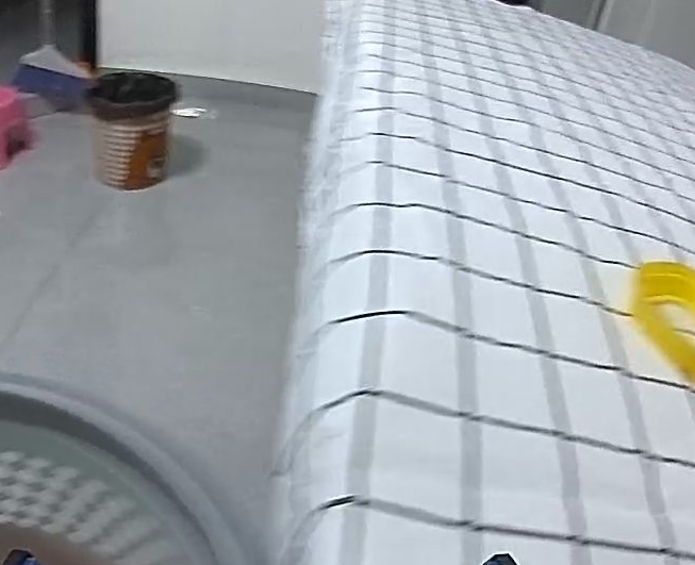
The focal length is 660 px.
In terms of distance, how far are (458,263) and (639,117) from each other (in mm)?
430

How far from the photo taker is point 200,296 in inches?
56.42

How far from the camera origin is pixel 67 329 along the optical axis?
127.5 centimetres

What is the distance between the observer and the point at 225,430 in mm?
1154

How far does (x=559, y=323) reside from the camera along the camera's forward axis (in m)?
0.295

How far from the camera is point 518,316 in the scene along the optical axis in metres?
0.291

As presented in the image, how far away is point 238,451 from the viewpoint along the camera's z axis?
1121 millimetres

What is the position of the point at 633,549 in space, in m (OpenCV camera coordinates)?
(0.103, 0.088, 0.200)

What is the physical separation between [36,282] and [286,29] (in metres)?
1.359

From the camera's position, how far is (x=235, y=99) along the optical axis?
2.343 m

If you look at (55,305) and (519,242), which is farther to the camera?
(55,305)

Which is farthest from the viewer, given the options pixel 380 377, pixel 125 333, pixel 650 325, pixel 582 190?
pixel 125 333

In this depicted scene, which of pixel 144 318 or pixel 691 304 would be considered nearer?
pixel 691 304

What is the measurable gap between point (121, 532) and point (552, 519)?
0.583 ft

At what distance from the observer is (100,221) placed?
5.235ft

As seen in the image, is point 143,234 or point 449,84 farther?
point 143,234

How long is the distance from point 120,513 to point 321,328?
11.6 centimetres

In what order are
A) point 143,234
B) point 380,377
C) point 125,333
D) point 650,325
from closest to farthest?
point 380,377
point 650,325
point 125,333
point 143,234

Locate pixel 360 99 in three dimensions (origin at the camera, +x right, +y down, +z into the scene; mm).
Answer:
(12, -139, 484)

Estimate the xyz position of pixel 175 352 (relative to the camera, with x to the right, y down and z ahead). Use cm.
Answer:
(-34.7, 13.9, 128.3)

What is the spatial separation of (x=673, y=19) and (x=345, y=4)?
1639 millimetres

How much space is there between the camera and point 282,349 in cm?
135.1

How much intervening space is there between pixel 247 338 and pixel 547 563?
120.0 centimetres
